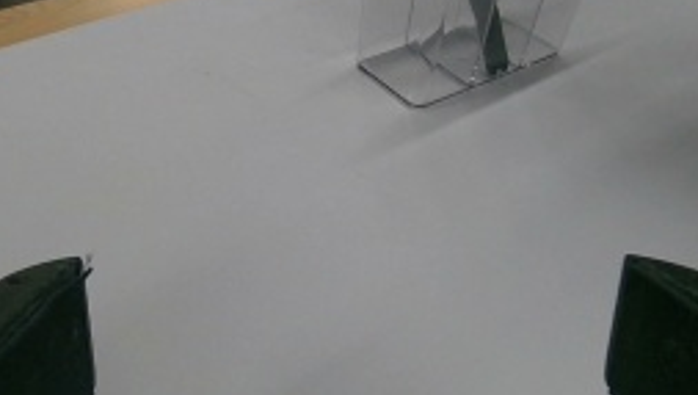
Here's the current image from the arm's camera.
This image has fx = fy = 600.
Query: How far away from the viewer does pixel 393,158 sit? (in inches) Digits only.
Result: 12.5
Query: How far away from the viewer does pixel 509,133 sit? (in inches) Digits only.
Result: 13.5
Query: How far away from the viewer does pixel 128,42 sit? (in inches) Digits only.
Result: 15.1
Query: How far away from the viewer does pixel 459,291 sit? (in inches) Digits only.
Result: 10.1
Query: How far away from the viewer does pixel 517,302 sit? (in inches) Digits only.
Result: 10.1
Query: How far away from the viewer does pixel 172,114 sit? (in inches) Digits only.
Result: 13.0
